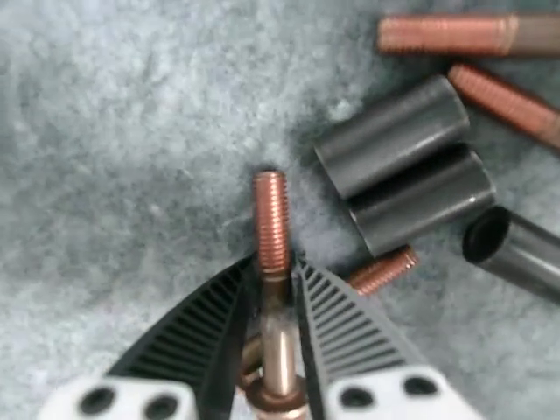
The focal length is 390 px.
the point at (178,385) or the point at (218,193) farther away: The point at (218,193)
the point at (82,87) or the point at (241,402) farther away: The point at (241,402)
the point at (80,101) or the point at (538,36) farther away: The point at (80,101)
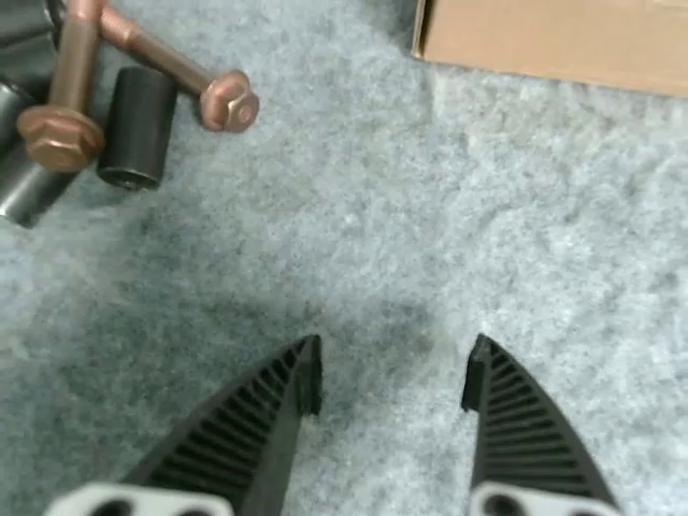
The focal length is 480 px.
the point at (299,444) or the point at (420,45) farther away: The point at (420,45)
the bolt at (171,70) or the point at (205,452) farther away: The bolt at (171,70)
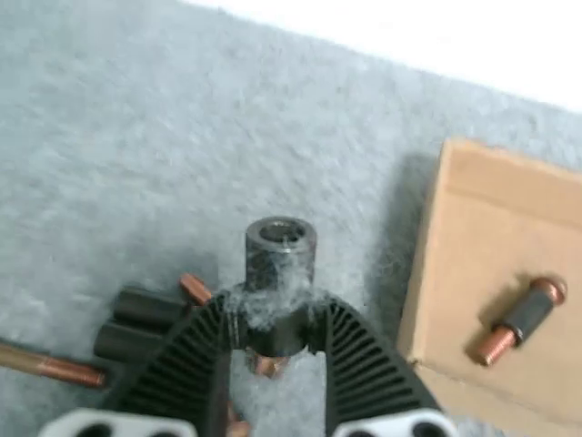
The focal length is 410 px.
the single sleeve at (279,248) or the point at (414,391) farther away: The single sleeve at (279,248)
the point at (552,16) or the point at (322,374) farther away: The point at (552,16)
